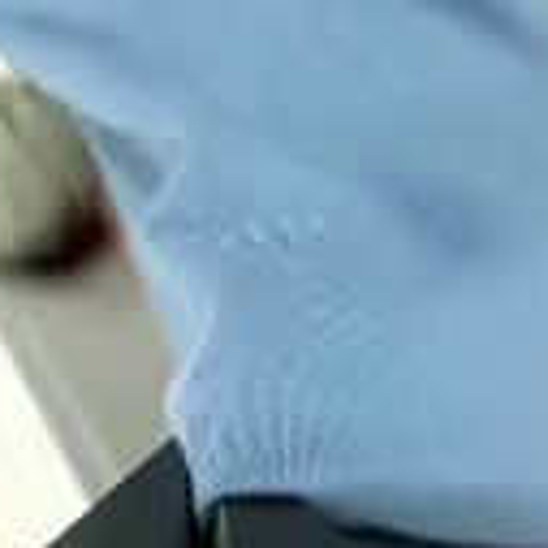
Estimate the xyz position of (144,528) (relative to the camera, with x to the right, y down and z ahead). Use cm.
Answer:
(-1.9, 3.8, 14.6)

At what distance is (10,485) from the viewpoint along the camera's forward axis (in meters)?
0.73

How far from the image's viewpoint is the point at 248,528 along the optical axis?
14.9 cm

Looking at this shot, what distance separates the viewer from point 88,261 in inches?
31.08

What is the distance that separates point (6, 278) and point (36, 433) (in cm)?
17.6

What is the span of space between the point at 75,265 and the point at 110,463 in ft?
0.63

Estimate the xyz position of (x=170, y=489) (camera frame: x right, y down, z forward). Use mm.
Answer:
(-17, 36, 163)

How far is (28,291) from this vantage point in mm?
827

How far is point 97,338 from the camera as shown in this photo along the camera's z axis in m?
0.74

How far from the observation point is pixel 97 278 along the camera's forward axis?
0.77 m

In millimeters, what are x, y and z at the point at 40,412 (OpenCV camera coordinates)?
(-179, 106, 746)

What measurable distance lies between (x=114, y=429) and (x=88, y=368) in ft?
0.21

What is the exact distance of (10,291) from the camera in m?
0.84

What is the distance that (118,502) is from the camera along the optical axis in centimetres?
15.6

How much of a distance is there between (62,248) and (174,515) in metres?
0.66

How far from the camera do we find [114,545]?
139 millimetres
